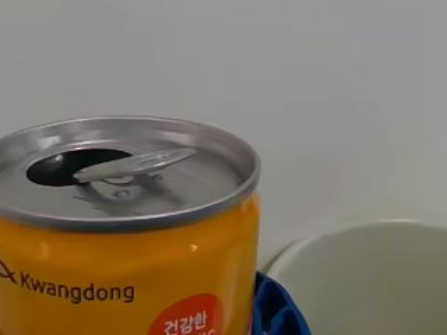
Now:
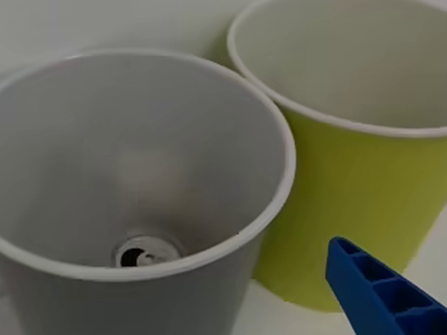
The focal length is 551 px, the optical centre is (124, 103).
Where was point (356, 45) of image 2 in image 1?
[411, 288]
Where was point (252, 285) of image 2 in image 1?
out of view
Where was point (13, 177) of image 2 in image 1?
out of view
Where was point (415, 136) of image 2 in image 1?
out of view
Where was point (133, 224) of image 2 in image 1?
out of view
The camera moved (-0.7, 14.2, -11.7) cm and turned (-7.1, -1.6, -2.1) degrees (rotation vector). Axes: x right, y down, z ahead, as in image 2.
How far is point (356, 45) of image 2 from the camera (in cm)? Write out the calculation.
Same point in image 1: (411, 288)
Lens distortion: small
Without the rotation = (411, 288) rotated by (7.1, 1.6, 2.1) degrees = (415, 227)
Disparity in y = 227 - 45 = 182 px
Pixels from centre = 227 - 103 = 124 px
Depth = (focal length * move down - pixels from centre * move ahead) / disparity = (551 * 14.2 - 124 * (-11.7)) / 182 = (7824.2 - (-1450.8)) / 182 = 9275 / 182 = 51.0 cm
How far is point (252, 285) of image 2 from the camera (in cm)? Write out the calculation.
Same point in image 1: out of view, so can't triangulate
Depth: about 51.5 cm
